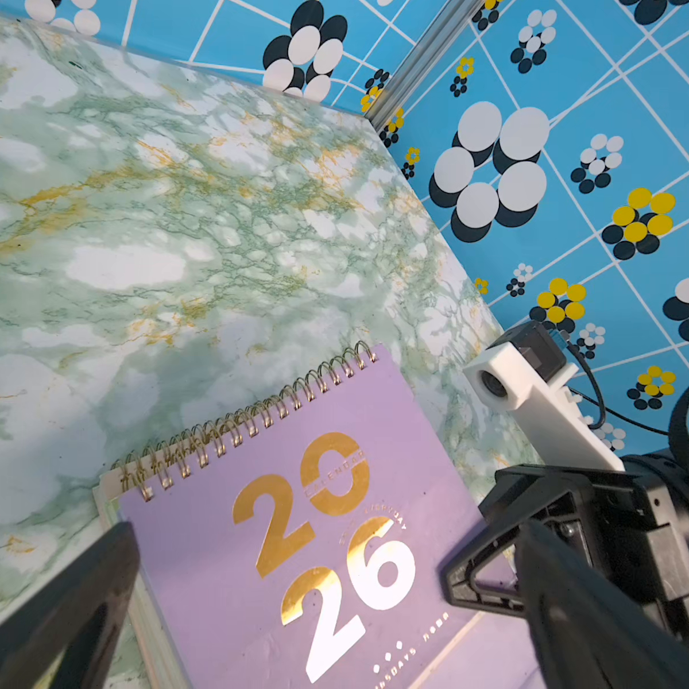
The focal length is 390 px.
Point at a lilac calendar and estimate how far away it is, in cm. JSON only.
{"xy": [298, 541], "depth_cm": 18.1}
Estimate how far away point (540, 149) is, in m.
0.658
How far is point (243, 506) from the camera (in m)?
0.180
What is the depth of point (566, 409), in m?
0.217
